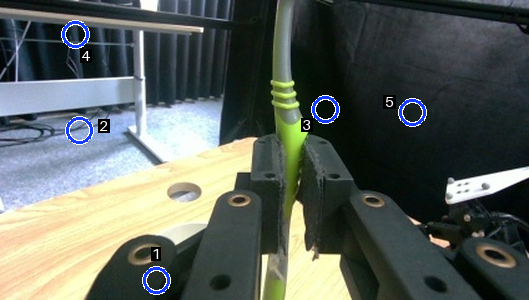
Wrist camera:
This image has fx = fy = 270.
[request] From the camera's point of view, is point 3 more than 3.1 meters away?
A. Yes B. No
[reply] B.
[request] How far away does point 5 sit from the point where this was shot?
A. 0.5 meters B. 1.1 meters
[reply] B.
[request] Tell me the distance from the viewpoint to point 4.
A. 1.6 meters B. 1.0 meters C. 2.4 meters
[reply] A.
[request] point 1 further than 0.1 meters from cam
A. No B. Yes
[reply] A.
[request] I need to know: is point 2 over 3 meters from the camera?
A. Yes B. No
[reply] B.
